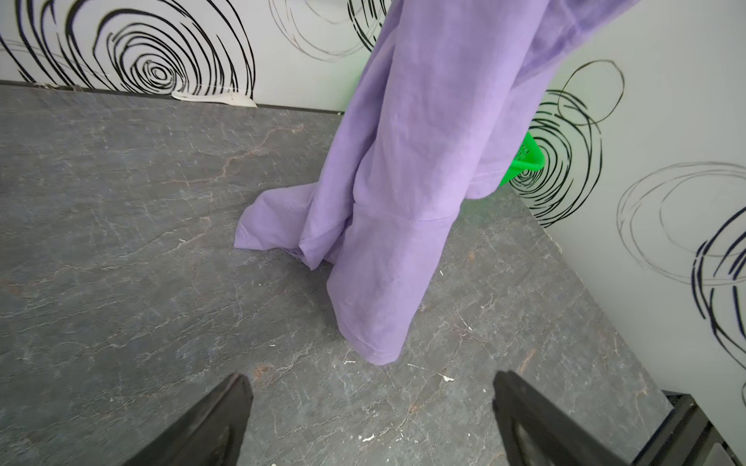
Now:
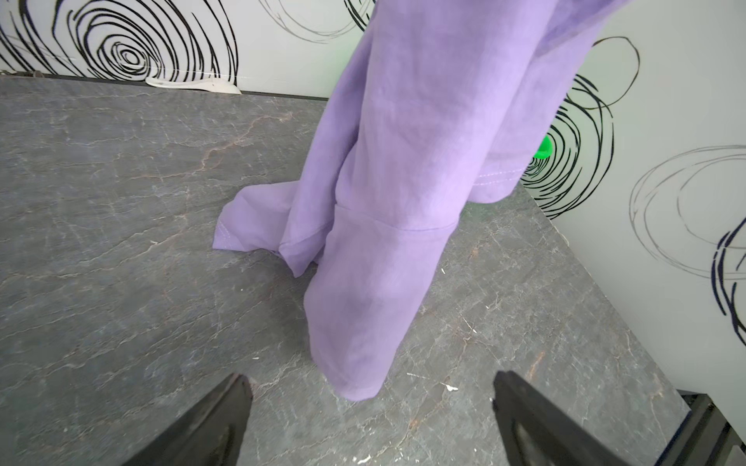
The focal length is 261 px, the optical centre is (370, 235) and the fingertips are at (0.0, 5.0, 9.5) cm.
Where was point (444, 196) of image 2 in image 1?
[449, 194]
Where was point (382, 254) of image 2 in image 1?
[401, 241]
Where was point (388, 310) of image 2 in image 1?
[406, 286]
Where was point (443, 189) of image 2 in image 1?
[448, 189]
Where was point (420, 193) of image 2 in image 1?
[432, 193]
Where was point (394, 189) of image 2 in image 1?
[410, 190]
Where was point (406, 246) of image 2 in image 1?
[421, 233]
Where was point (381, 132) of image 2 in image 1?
[397, 146]
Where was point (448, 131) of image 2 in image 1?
[452, 147]
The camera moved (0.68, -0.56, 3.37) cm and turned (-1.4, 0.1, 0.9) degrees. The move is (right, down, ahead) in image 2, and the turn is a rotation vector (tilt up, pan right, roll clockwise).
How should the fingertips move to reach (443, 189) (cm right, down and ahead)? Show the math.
Match in image 1: (448, 189)
Lens distortion: small
Corrected for the turn = (448, 189) rotated by (1.4, -0.1, -0.9) degrees = (447, 181)
Parallax in y = 181 − 189 = -8 px, too small to triangulate
Depth ≈ 12.0 cm
Right of the camera = (x − centre x) × depth / focal length = (443 − 370) × 12.0 / 261 = 3.4 cm
Down from the camera = (y − centre y) × depth / focal length = (189 − 235) × 12.0 / 261 = -2.1 cm
Offset = (right, down, depth) − fingertips = (3.4, -2.1, 12.0) − (0.0, 5.0, 9.5) = (3.4, -7.1, 2.5) cm
Between the fingers? no
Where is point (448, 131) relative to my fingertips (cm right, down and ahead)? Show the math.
Match in image 1: (452, 147)
Lens distortion: small
Corrected for the turn = (452, 147) rotated by (1.4, -0.1, -0.9) degrees = (451, 139)
Parallax in y = 139 − 131 = 8 px, too small to triangulate
Depth ≈ 10.8 cm
Right of the camera ≈ 3.2 cm
Down from the camera ≈ -4.1 cm
Offset = (right, down, depth) − fingertips = (3.2, -4.1, 10.8) − (0.0, 5.0, 9.5) = (3.2, -9.1, 1.3) cm
Between the fingers? no
